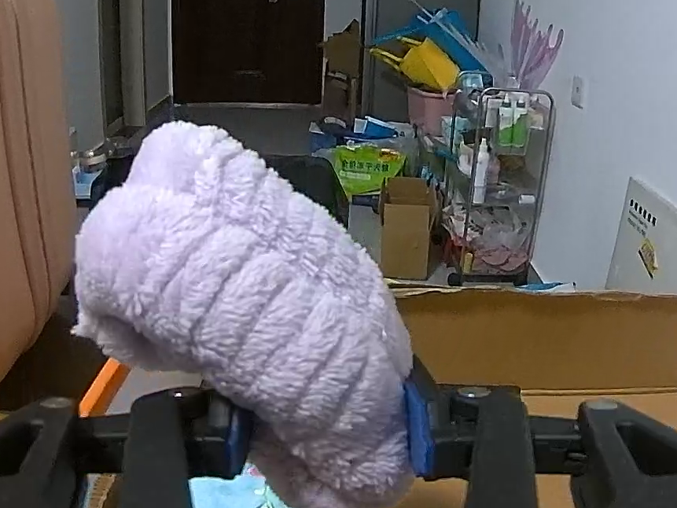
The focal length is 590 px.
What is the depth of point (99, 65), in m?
3.063
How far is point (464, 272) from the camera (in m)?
1.945
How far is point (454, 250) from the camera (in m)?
2.018
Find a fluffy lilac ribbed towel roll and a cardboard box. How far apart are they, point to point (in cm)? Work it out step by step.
Fluffy lilac ribbed towel roll: pixel (214, 270), depth ≈ 10.1 cm
Cardboard box: pixel (406, 206), depth ≈ 193.5 cm
Difference in the image plane ≈ 27.5 cm
Depth difference = 193.5 - 10.1 = 183.4 cm
Straight-line distance = √(difference in the image plane² + depth difference²) = √(27.5² + 183.4²) = 185.5 cm
